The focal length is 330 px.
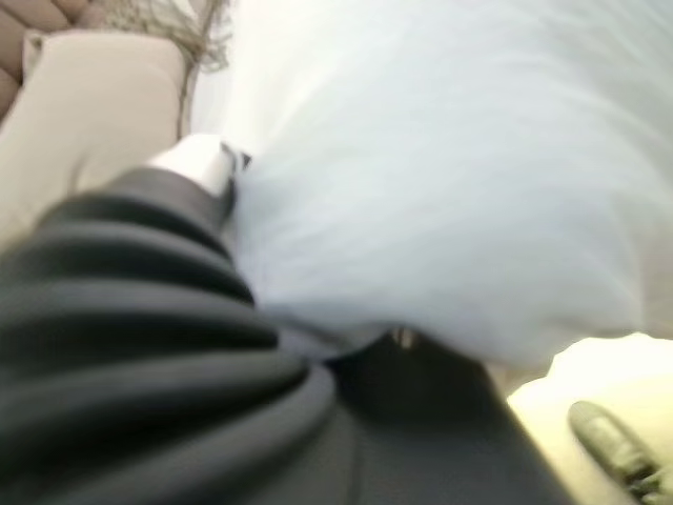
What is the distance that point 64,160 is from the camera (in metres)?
0.52

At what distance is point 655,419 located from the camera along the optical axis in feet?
1.45

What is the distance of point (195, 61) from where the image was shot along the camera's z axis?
2.769 ft

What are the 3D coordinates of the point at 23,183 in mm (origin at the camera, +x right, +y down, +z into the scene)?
(-447, -64, 521)

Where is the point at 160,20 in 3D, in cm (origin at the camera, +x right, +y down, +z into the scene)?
(-38.7, -51.3, 85.5)

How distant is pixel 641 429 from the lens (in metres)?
0.44

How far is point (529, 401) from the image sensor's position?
50.1 cm

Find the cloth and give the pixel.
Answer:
(441,179)

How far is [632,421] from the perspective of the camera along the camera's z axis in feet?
1.48

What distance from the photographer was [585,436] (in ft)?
1.51

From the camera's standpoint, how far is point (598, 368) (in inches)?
19.12
